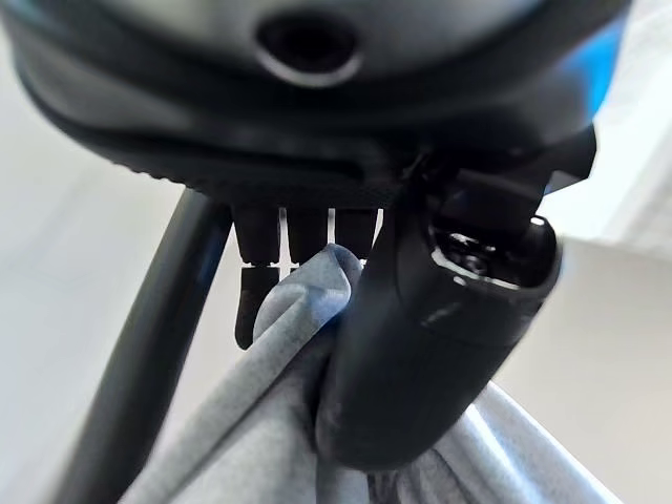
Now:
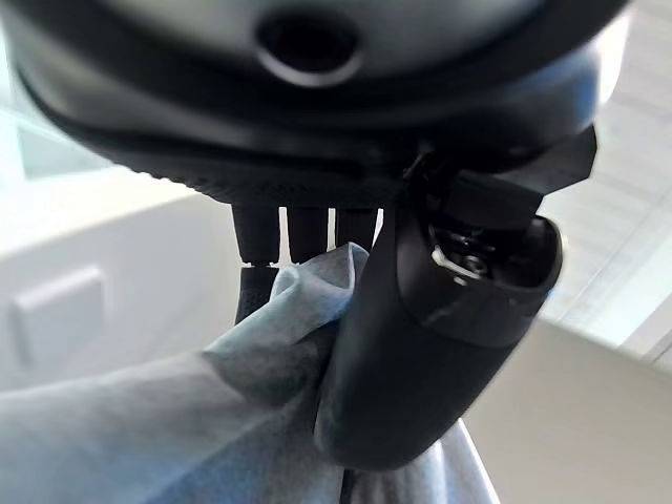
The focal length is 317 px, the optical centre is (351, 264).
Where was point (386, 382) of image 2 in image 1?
on the gripper
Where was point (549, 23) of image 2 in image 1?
on the gripper
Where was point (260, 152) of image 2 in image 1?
on the gripper
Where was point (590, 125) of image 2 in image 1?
on the gripper
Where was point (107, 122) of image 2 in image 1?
on the gripper
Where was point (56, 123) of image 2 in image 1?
on the gripper
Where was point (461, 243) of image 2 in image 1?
on the gripper
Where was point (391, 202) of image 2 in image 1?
on the gripper
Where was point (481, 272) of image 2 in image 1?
on the gripper
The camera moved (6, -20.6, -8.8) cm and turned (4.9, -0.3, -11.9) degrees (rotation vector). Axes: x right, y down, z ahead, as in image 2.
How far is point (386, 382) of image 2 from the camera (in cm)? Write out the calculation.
Same point in image 1: it moves with the camera, so can't triangulate
Depth by eye ~ 6.8 cm
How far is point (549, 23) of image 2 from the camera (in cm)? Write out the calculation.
Same point in image 1: it moves with the camera, so can't triangulate
Depth by eye ~ 4.2 cm
